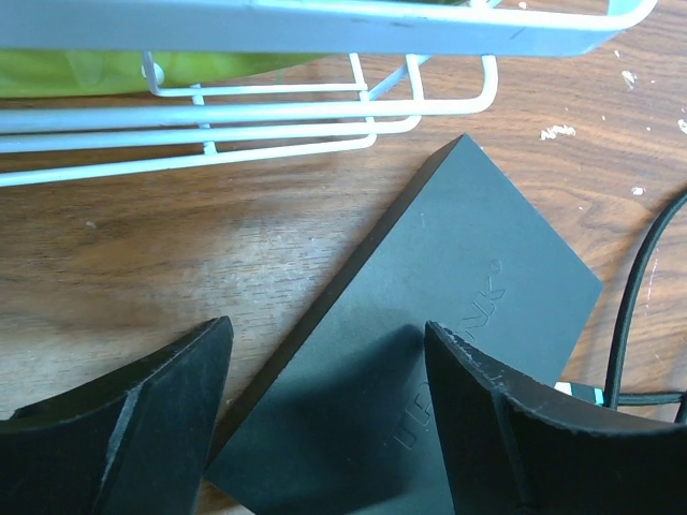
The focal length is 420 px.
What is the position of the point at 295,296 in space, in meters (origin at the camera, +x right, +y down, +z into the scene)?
(-0.021, 0.014, 0.164)

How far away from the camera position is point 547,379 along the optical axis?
0.174 m

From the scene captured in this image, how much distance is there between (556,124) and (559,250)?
3.48 inches

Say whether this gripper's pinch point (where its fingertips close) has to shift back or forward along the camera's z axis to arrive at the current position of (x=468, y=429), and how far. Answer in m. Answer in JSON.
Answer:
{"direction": "back", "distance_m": 0.049}

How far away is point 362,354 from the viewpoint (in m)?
0.146

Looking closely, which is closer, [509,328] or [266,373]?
[266,373]

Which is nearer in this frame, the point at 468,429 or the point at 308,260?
the point at 468,429

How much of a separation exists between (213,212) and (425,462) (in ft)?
0.392

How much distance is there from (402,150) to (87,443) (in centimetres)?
16.3

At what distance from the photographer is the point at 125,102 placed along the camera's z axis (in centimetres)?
14.6

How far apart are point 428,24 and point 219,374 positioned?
11.6 centimetres

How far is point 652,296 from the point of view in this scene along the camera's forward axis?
245mm

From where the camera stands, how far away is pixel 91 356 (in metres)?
0.136

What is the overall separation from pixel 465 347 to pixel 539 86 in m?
0.184

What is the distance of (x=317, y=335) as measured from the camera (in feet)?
0.462

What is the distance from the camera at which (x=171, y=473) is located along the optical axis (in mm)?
96

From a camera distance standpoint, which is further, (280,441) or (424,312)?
(424,312)

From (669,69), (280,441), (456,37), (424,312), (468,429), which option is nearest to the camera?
(456,37)

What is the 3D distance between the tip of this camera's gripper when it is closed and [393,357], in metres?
0.026

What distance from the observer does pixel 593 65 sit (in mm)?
252

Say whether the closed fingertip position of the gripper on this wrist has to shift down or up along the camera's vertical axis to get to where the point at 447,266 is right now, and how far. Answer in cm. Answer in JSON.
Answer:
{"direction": "up", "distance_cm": 2.2}

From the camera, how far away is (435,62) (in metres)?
0.206

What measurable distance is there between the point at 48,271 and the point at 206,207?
0.179 feet

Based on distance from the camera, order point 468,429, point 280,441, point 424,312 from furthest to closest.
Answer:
point 424,312
point 280,441
point 468,429

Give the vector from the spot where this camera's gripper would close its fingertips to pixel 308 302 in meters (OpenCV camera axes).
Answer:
(-0.008, -0.008, 0.017)

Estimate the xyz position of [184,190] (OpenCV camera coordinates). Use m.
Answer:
(-0.061, -0.026, 0.153)

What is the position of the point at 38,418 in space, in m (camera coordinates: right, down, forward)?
(-0.050, 0.025, 0.066)
